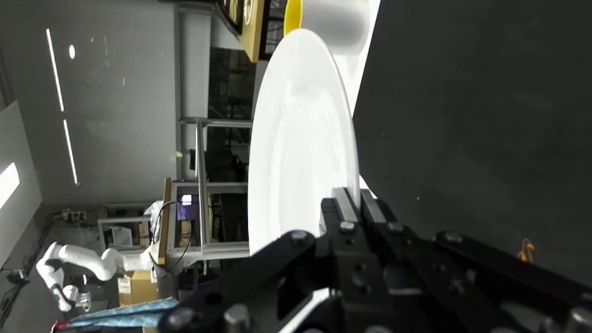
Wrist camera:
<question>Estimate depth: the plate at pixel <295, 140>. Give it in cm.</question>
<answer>26.0 centimetres</answer>
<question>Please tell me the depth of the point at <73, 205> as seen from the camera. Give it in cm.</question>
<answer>409.8 centimetres</answer>
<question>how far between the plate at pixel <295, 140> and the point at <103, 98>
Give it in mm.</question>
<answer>4077 millimetres</answer>
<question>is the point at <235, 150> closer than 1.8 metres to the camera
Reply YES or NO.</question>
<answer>NO</answer>
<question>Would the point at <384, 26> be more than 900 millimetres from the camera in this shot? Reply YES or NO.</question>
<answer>NO</answer>
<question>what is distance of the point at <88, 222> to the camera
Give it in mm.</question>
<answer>4237 millimetres</answer>
